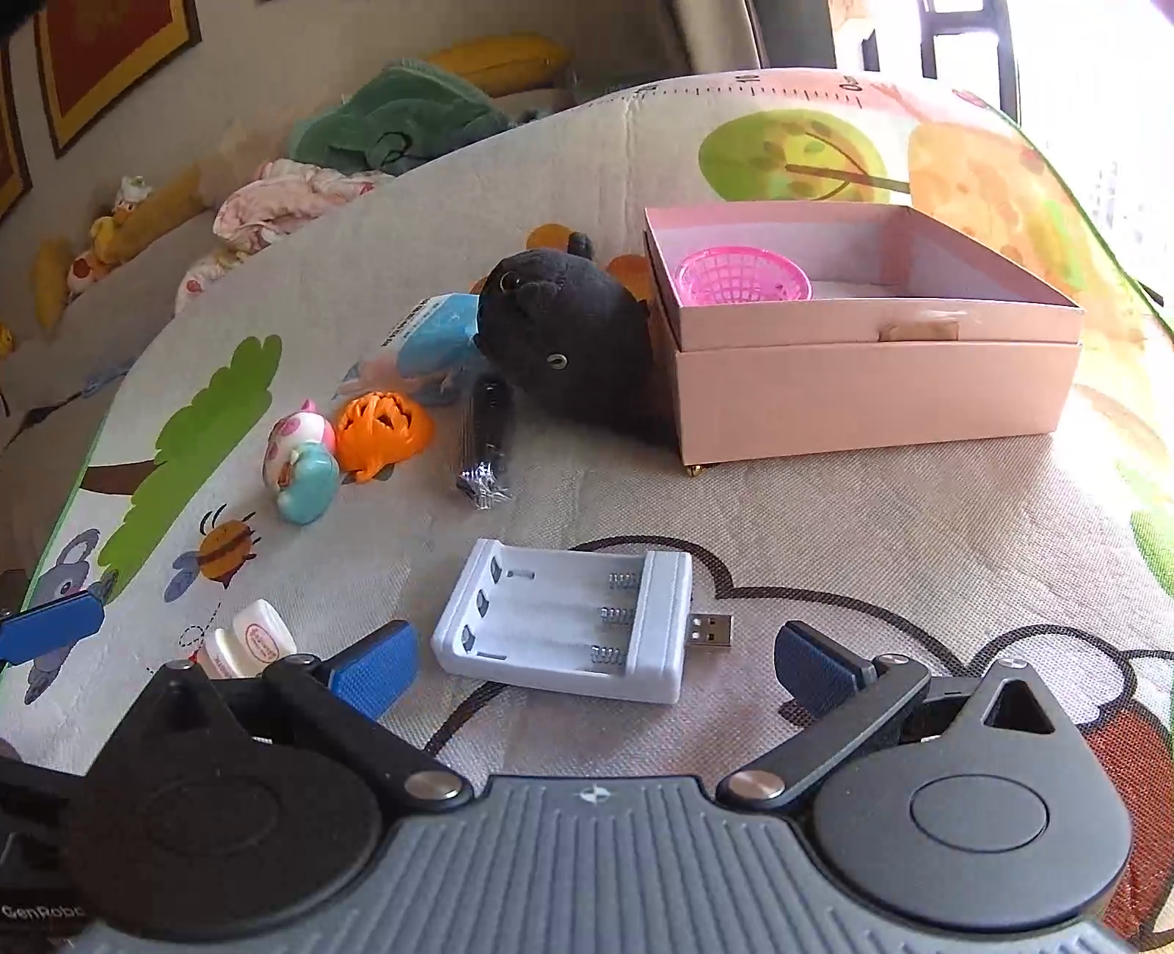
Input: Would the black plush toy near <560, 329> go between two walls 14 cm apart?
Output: Yes.
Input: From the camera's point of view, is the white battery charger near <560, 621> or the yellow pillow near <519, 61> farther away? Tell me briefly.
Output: the yellow pillow
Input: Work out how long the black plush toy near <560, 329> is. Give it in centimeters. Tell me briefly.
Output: About 11.1 cm.
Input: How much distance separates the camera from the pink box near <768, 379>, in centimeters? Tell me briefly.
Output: Depth: 19.5 cm.
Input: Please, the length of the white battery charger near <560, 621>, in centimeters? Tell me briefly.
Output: 9.1 cm or so.
